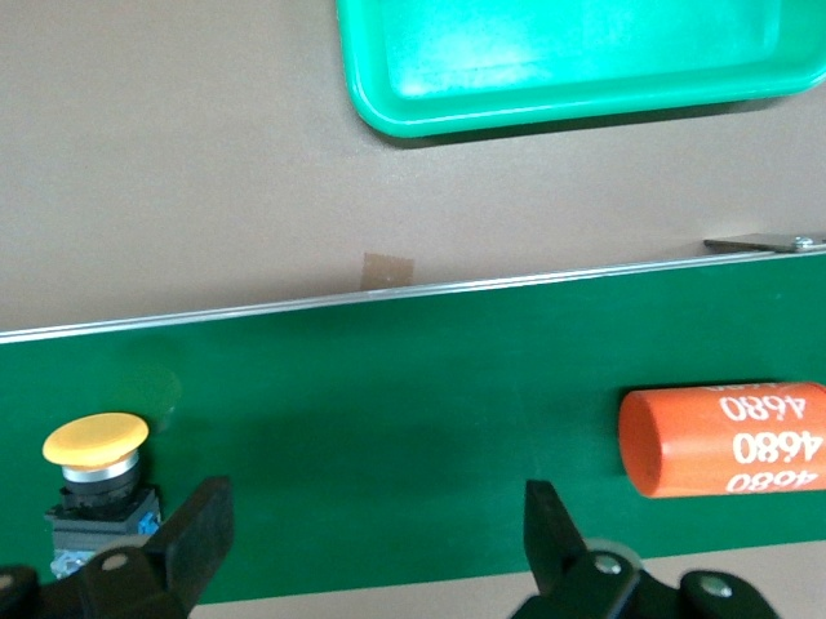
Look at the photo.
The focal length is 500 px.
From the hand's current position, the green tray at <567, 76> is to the right.
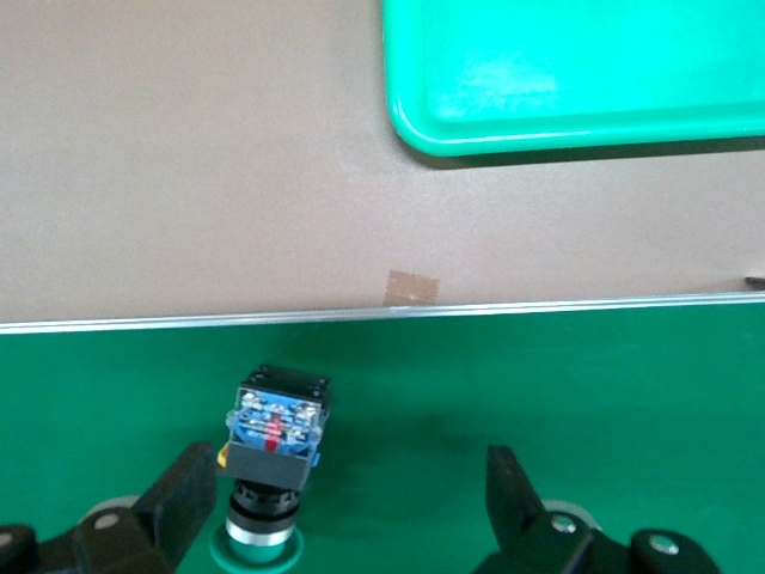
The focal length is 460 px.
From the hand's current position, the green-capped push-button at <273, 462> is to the left.
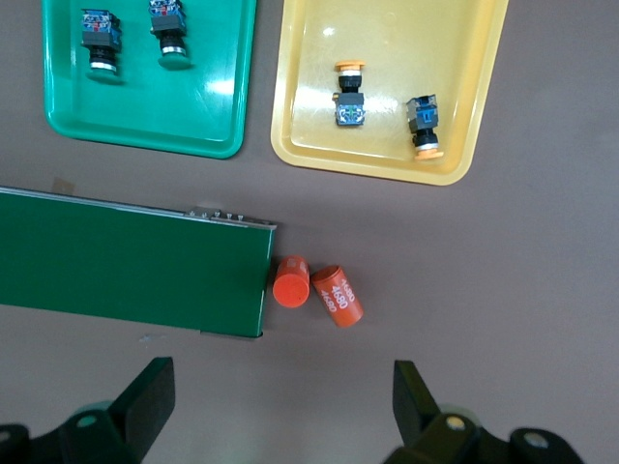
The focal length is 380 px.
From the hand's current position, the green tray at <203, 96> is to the left.
